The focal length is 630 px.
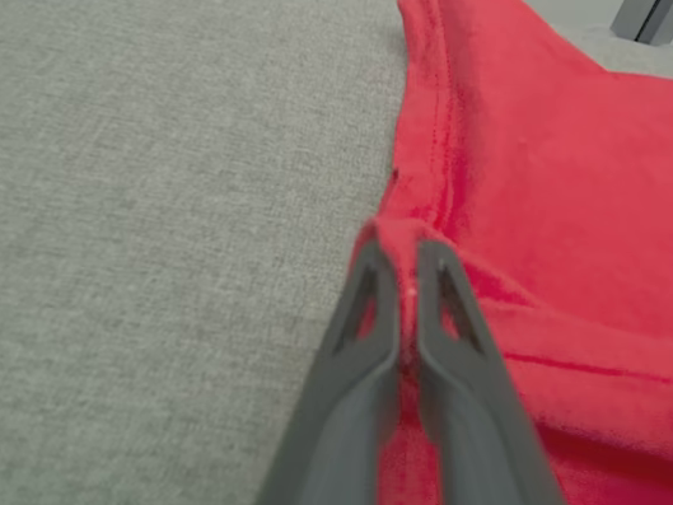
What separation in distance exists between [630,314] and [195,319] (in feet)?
0.361

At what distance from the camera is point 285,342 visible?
146 mm

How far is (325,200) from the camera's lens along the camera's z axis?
0.585ft

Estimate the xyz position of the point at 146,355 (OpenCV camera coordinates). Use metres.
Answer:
(-0.040, 0.022, 0.142)

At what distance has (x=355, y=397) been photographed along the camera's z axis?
0.242 ft

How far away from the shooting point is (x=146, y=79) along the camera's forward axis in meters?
0.210

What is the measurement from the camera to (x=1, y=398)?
133 mm

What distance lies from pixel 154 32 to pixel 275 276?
0.124 metres

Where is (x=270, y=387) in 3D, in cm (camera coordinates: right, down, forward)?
(-1.4, 2.9, 13.9)

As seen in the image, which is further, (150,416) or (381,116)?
(381,116)

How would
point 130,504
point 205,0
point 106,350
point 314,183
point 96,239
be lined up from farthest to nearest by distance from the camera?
point 205,0
point 314,183
point 96,239
point 106,350
point 130,504

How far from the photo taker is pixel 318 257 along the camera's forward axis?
0.538 ft

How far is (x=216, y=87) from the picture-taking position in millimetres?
211

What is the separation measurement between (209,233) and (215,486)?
6.5 cm

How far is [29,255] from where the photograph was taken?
15.7cm

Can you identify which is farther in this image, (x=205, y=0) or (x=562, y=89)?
(x=205, y=0)

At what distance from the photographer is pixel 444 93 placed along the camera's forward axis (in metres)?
0.207

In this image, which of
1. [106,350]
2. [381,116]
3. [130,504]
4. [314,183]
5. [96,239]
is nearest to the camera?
[130,504]

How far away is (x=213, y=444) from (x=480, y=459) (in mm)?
76

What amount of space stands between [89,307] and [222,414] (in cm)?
4.1

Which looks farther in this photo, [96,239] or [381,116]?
[381,116]

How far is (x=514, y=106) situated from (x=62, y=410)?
157 mm

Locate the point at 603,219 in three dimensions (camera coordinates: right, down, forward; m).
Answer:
(0.082, -0.010, 0.183)
